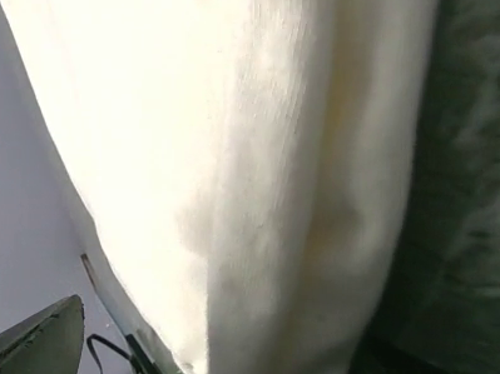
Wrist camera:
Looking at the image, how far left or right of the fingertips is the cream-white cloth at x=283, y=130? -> 1.6 cm to the right.
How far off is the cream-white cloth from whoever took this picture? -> Approx. 7.5 cm.
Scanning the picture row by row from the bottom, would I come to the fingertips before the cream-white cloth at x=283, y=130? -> Yes.
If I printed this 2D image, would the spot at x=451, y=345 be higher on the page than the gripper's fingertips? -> No.
